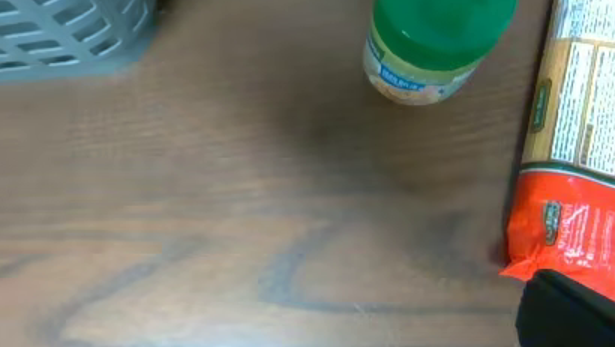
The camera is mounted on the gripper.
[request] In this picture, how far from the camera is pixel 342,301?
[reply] 28.9 centimeters
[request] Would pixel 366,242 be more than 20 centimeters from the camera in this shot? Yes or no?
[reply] yes
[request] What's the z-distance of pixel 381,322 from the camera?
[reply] 28.7 centimeters
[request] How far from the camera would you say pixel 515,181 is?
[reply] 30.4 centimeters
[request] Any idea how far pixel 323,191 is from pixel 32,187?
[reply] 18.9 centimeters
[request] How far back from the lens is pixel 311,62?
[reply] 32.0 centimeters
